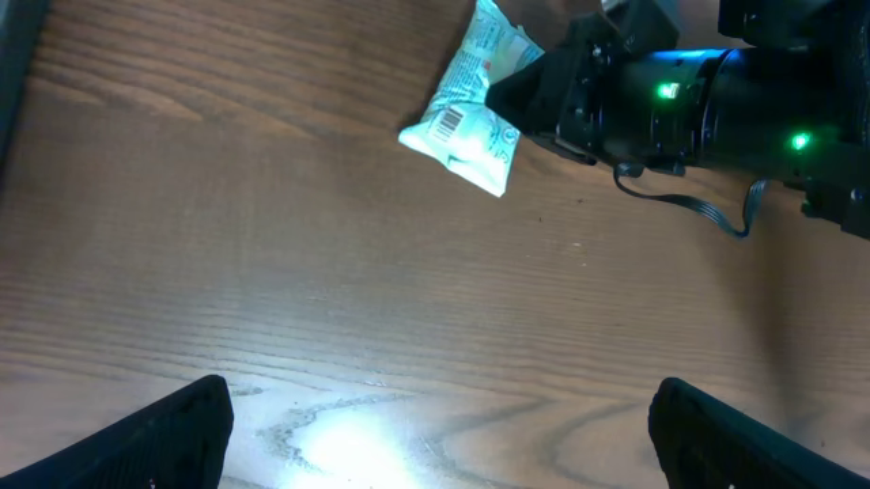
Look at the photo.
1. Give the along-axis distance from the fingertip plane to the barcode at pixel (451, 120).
approximately 24.8 cm
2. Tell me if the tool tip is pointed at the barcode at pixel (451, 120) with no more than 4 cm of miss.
yes
